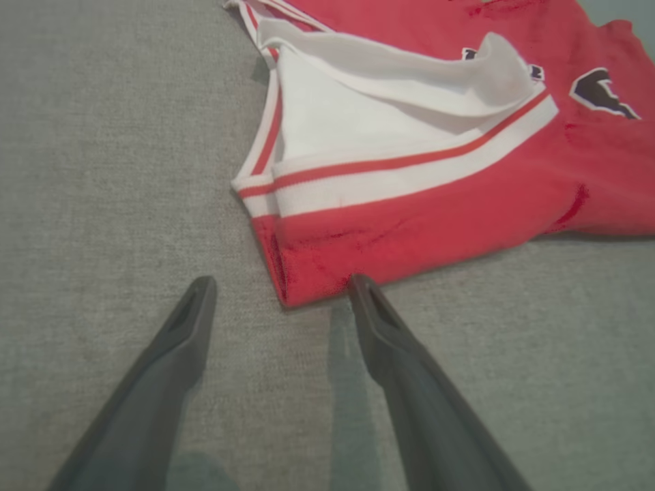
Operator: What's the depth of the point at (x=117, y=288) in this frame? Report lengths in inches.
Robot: ~3.6in.
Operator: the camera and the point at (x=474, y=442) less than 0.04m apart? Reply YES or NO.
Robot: NO.
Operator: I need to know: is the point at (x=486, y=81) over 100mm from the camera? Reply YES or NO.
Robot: YES.
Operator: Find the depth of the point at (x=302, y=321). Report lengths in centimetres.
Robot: ~10.4cm.
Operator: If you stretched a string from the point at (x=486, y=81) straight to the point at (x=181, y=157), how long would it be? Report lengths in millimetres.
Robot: ~142mm.
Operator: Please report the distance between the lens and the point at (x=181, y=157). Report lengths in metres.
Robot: ~0.120m.
